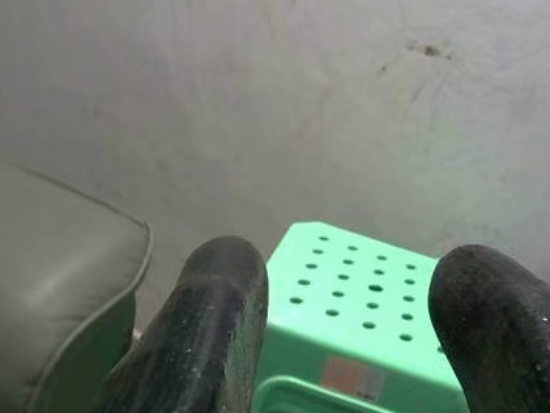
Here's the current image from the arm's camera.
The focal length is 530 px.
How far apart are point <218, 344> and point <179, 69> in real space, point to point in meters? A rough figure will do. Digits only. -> 0.91
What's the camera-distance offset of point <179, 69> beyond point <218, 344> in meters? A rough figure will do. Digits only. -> 0.86
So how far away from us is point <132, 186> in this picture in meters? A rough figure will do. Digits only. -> 1.05
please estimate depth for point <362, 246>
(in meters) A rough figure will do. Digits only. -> 0.70
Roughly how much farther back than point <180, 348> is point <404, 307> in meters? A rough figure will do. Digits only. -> 0.52
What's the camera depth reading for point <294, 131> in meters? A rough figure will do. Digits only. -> 0.85
